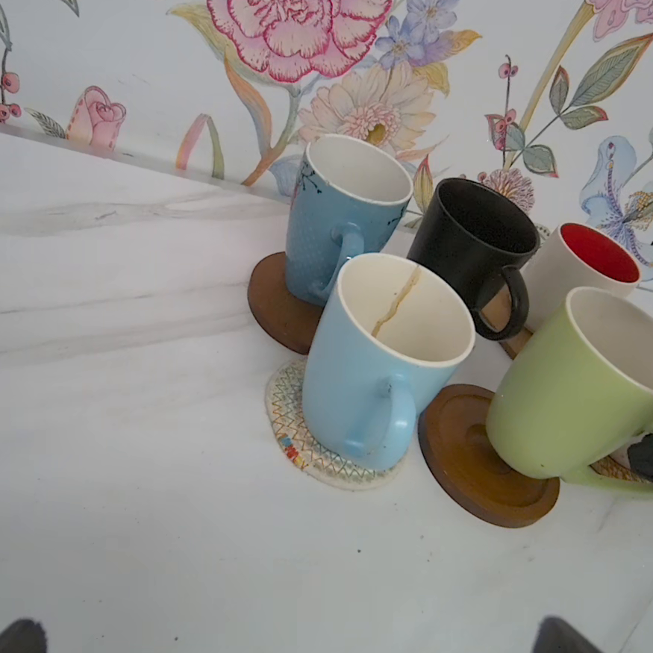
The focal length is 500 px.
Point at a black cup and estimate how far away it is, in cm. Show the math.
Position in the image: (469, 241)
Endpoints: (432, 198), (528, 302)
Size in the image = √((528 - 432)² + (302 - 198)²) = 142 px
Actual size ≈ 10.0 cm
Depth = focal length × actual size / size in the image = 500 × 10.0 / 142 = 35.2 cm
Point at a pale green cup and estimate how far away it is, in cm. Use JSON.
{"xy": [598, 381], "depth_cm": 27.0}
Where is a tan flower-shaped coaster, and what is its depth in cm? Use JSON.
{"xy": [329, 468], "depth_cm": 32.3}
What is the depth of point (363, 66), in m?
0.48
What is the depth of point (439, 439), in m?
0.36
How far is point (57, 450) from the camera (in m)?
0.28
